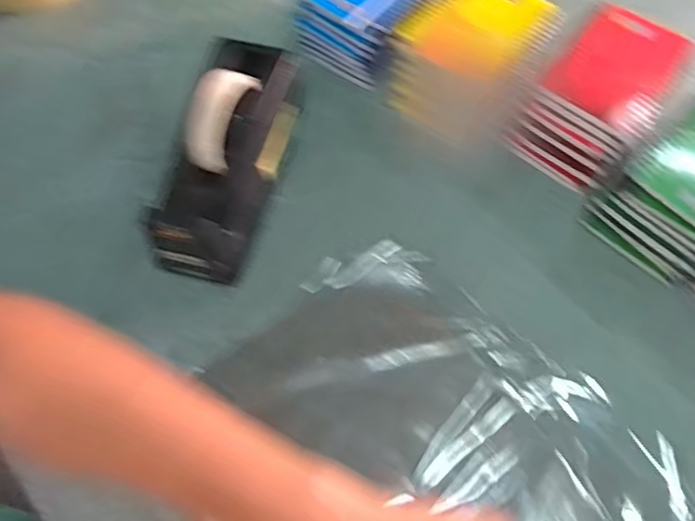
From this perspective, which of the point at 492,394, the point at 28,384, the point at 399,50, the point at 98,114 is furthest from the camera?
the point at 98,114

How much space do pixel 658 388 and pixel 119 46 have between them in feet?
2.132

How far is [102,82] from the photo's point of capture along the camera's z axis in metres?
0.678

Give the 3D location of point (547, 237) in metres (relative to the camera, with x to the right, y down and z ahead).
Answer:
(0.189, -0.023, 0.575)

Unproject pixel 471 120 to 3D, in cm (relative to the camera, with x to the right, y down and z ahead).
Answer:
(12.0, -13.6, 58.0)

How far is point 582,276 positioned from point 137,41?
54.1 centimetres

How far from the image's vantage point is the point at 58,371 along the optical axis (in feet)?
0.989

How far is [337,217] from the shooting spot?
597 mm

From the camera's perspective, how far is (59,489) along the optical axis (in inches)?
20.35

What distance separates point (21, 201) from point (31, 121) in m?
0.094

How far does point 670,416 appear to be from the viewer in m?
0.518

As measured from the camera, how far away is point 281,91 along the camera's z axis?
555mm

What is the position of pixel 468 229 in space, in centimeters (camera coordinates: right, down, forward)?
(11.7, -3.1, 58.9)

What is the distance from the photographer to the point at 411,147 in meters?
0.596

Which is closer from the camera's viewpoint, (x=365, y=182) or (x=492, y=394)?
(x=492, y=394)

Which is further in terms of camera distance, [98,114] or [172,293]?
[98,114]

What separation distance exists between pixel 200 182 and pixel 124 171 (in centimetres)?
13.9

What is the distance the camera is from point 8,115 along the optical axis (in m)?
0.689

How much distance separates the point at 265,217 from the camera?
1.941ft

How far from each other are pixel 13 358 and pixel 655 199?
467mm

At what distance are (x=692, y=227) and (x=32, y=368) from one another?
18.51 inches

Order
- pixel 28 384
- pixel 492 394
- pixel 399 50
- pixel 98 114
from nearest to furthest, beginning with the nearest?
pixel 28 384, pixel 492 394, pixel 399 50, pixel 98 114
